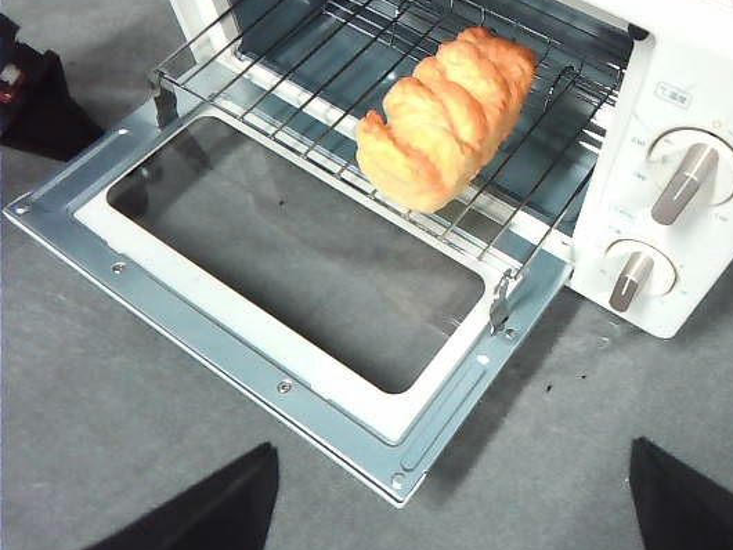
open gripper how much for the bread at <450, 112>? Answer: 5.7 cm
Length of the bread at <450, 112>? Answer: 10.6 cm
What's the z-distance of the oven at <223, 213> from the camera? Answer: 41.4 cm
